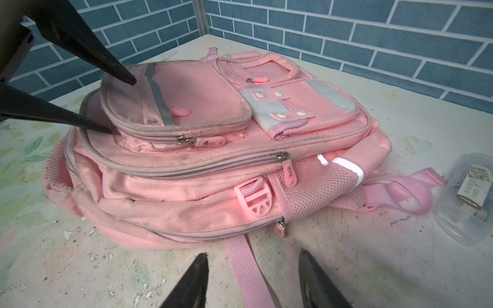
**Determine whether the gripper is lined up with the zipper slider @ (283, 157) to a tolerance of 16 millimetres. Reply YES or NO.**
NO

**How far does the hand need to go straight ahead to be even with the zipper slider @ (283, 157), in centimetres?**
10.7 centimetres

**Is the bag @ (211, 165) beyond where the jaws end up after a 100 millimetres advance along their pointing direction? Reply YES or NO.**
NO

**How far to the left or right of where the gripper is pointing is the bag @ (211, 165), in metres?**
left 0.035 metres

